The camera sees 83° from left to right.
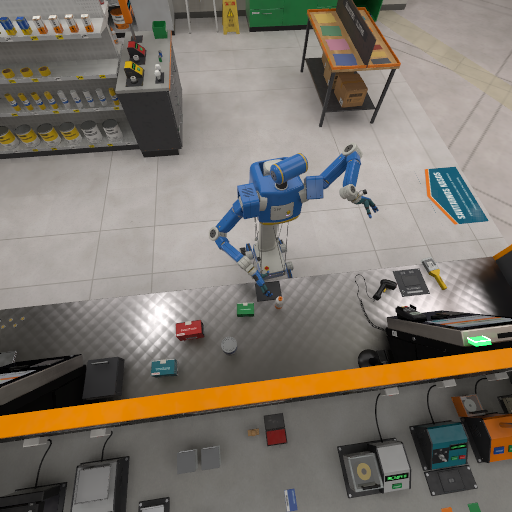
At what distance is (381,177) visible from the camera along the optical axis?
3.691 metres

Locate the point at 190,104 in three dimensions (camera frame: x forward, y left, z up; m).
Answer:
(4.328, 0.980, 2.267)

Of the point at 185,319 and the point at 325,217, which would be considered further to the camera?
the point at 325,217

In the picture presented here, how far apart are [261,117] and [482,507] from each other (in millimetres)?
4413

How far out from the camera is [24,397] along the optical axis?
3.970ft

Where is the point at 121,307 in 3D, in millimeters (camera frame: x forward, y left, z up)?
(1896, 882, -338)

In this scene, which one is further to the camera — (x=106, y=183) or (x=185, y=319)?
(x=106, y=183)

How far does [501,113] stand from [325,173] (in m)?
4.417

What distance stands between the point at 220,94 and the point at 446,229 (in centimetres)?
368.0

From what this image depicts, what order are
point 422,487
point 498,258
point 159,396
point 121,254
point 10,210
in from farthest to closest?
point 10,210 → point 121,254 → point 498,258 → point 422,487 → point 159,396

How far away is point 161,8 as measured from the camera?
484.6 cm

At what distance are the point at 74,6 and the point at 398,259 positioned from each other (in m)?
4.131

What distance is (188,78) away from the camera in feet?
15.224

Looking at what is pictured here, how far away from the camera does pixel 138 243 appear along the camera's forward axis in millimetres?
3168

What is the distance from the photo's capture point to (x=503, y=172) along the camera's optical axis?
3.769 m

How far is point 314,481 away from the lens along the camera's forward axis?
147.7 cm

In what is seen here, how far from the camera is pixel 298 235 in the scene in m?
3.252

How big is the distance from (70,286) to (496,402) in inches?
138.94

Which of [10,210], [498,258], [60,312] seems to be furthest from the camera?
[10,210]

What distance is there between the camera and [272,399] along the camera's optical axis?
99.6 cm

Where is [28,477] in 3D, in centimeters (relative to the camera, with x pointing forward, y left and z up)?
(146.6, 115.3, -112.3)

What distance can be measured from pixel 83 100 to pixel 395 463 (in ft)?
14.683

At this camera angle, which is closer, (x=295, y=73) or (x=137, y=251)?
(x=137, y=251)
